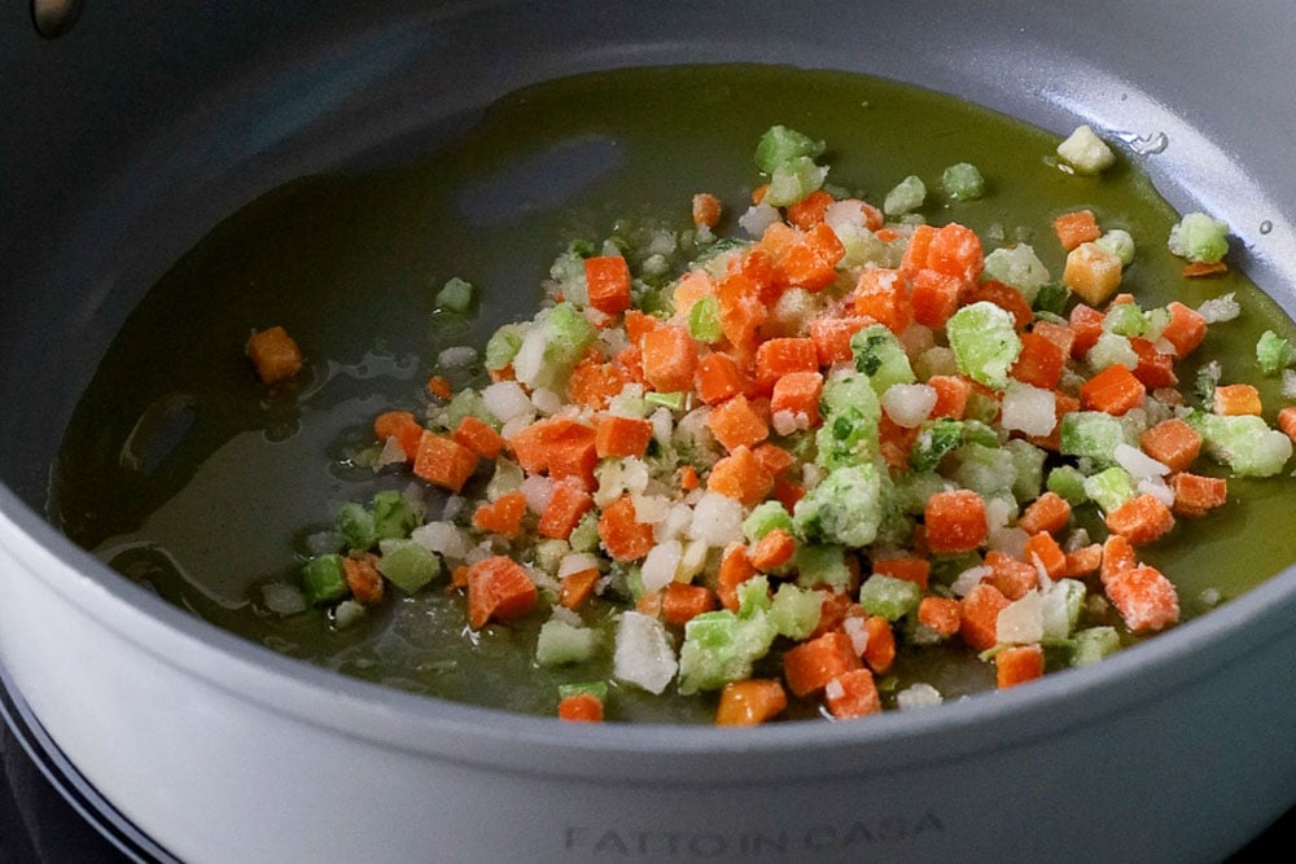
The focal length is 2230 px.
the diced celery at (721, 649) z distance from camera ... 34.1 cm
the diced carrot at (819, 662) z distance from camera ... 34.2 cm
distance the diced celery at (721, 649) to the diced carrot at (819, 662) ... 1.5 cm
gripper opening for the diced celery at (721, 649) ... 1.2 cm
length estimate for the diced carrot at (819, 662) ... 1.1 cm
